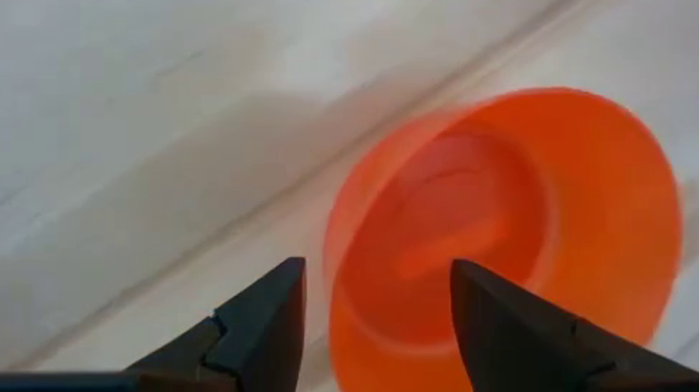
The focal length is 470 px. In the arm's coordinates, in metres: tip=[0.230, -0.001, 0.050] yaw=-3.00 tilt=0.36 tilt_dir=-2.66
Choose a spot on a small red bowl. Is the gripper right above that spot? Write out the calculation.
Small red bowl: pixel (521, 221)
Spot straight below the gripper: (323, 226)
Gap right in the image ≈ 0.075 m
Gap up in the image ≈ -0.005 m
Image right, in the arm's axes = (cos(yaw), sin(yaw)) = (cos(-3.00), sin(-3.00)) = (-0.990, -0.141)
Image up, in the arm's axes = (-sin(yaw), cos(yaw)) = (0.141, -0.990)
Move = gap right × image right + gap up × image up = 0.075 × (-0.990, -0.141) + (-0.005) × (0.141, -0.990) = (-0.075, -0.006) m
Goal = tip + move = (0.230, -0.001) + (-0.075, -0.006) = (0.155, -0.007) m
Length of the move = √((-0.075)² + (-0.006)²) = 0.075 m
Lined up (within 0.02 m)? 0.075 ≥ 0.02, so no
